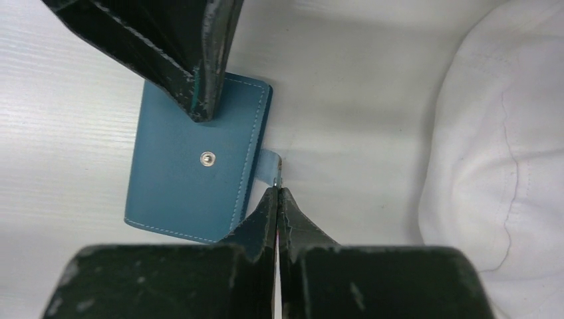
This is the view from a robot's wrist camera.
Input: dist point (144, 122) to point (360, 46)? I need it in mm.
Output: The distance separating point (144, 122) and point (360, 46) is roughly 142 millimeters.
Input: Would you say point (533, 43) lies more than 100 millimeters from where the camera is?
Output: yes
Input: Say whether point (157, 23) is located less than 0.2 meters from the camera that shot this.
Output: yes
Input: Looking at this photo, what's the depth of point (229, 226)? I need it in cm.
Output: The range from the camera to point (229, 226) is 17.8 centimeters.
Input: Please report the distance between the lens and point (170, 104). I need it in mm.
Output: In this image, the depth of point (170, 104) is roughly 165 millimeters.
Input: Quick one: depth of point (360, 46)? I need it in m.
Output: Point (360, 46) is at a depth of 0.184 meters.
